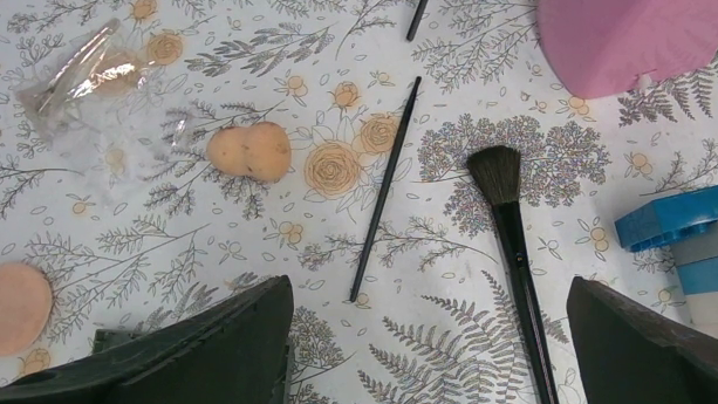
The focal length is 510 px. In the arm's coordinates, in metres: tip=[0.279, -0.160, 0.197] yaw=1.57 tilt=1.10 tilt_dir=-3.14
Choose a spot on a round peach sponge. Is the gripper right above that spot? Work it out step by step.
Round peach sponge: at (6, 308)
Going straight down, the gripper lands at: (432, 321)
Error right in the image ≈ -0.283 m
Error up in the image ≈ 0.006 m
Image right, in the arm's axes = (cos(yaw), sin(yaw)) = (cos(1.57), sin(1.57)) = (0.001, 1.000)
Image up, in the arm's axes = (-sin(yaw), cos(yaw)) = (-1.000, 0.001)
Move = error right × image right + error up × image up = -0.283 × (0.001, 1.000) + 0.006 × (-1.000, 0.001) = (-0.006, -0.283) m
New position = tip + move = (0.279, -0.160) + (-0.006, -0.283) = (0.273, -0.443) m
Length of the move = √((-0.006)² + (-0.283)²) = 0.283 m
Lined up (within 0.02 m)? 0.283 ≥ 0.02, so no
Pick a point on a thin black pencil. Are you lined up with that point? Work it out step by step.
Thin black pencil: at (384, 189)
Going straight down, the gripper lands at: (432, 321)
Error right in the image ≈ -0.033 m
Error up in the image ≈ 0.088 m
Image right, in the arm's axes = (cos(yaw), sin(yaw)) = (cos(1.57), sin(1.57)) = (0.001, 1.000)
Image up, in the arm's axes = (-sin(yaw), cos(yaw)) = (-1.000, 0.001)
Move = error right × image right + error up × image up = -0.033 × (0.001, 1.000) + 0.088 × (-1.000, 0.001) = (-0.088, -0.033) m
New position = tip + move = (0.279, -0.160) + (-0.088, -0.033) = (0.191, -0.193) m
Length of the move = √((-0.088)² + (-0.033)²) = 0.094 m
Lined up (within 0.02 m)? 0.094 ≥ 0.02, so no
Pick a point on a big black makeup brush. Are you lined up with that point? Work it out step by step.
Big black makeup brush: at (517, 258)
Going straight down, the gripper lands at: (432, 321)
Error right in the image ≈ 0.055 m
Error up in the image ≈ 0.040 m
Image right, in the arm's axes = (cos(yaw), sin(yaw)) = (cos(1.57), sin(1.57)) = (0.001, 1.000)
Image up, in the arm's axes = (-sin(yaw), cos(yaw)) = (-1.000, 0.001)
Move = error right × image right + error up × image up = 0.055 × (0.001, 1.000) + 0.040 × (-1.000, 0.001) = (-0.040, 0.055) m
New position = tip + move = (0.279, -0.160) + (-0.040, 0.055) = (0.239, -0.105) m
Length of the move = √((-0.040)² + 0.055²) = 0.068 m
Lined up (within 0.02 m)? 0.068 ≥ 0.02, so no
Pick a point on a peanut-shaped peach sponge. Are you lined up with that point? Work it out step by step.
Peanut-shaped peach sponge: at (250, 150)
Going straight down, the gripper lands at: (432, 321)
Error right in the image ≈ -0.115 m
Error up in the image ≈ 0.103 m
Image right, in the arm's axes = (cos(yaw), sin(yaw)) = (cos(1.57), sin(1.57)) = (0.001, 1.000)
Image up, in the arm's axes = (-sin(yaw), cos(yaw)) = (-1.000, 0.001)
Move = error right × image right + error up × image up = -0.115 × (0.001, 1.000) + 0.103 × (-1.000, 0.001) = (-0.103, -0.115) m
New position = tip + move = (0.279, -0.160) + (-0.103, -0.115) = (0.176, -0.275) m
Length of the move = √((-0.103)² + (-0.115)²) = 0.154 m
Lined up (within 0.02 m)? 0.154 ≥ 0.02, so no
